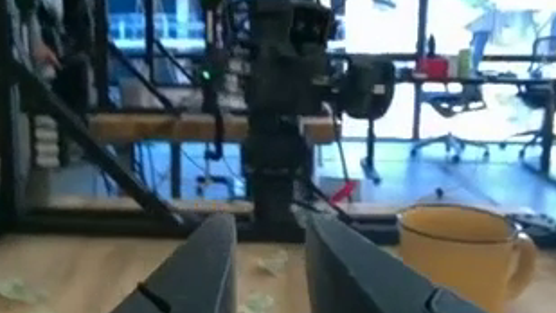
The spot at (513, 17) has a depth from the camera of 4.41 m.
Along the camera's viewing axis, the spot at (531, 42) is 4.44 m out.
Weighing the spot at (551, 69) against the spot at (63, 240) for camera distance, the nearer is the spot at (63, 240).
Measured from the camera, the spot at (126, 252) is 0.71 m away.
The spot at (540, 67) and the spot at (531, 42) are 0.20 m apart.
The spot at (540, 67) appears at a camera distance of 4.45 m.
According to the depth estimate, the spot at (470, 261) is 0.53 m from the camera.
